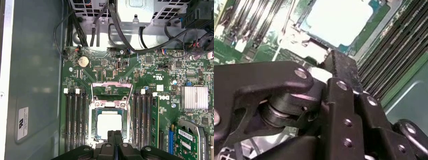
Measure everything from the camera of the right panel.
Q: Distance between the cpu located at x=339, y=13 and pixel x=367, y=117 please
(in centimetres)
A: approx 12.5 centimetres
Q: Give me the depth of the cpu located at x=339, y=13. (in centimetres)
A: Roughly 22.0 centimetres.
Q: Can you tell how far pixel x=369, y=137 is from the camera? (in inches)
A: I'd estimate 4.3 inches.
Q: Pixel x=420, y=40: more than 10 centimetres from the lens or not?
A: yes
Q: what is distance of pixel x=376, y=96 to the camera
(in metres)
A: Approximately 0.266 metres.
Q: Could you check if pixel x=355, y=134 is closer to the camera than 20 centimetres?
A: yes
